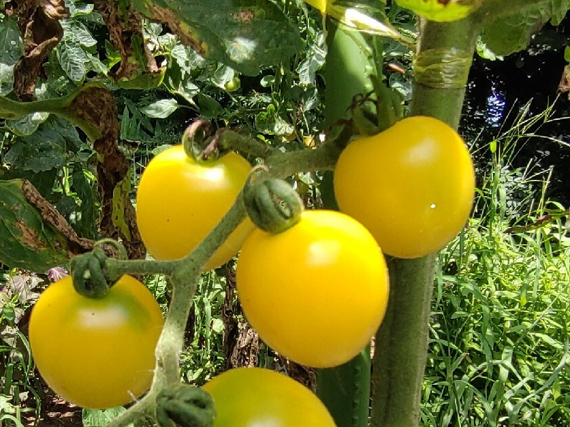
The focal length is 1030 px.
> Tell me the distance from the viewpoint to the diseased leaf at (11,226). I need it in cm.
30.8 cm
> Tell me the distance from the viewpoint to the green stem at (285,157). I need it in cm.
20.5 cm
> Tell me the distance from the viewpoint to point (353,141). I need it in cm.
20.7 cm
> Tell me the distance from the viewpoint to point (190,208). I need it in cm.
21.2 cm
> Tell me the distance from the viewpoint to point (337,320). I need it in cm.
18.4 cm
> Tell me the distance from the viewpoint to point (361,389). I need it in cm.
25.8 cm
